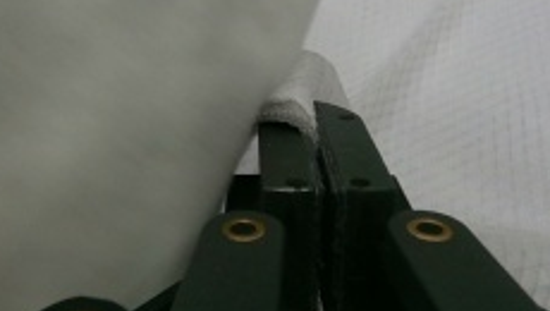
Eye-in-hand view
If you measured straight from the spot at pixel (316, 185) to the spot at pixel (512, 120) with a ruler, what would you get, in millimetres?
Estimated: 168 mm.
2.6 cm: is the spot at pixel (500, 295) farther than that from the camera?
yes
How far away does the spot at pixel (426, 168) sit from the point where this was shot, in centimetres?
It's 21 cm away.
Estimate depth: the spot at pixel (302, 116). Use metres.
Maybe 0.11 m.
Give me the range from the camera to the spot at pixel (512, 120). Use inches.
Close to 9 in.
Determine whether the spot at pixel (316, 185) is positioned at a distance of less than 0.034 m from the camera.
no
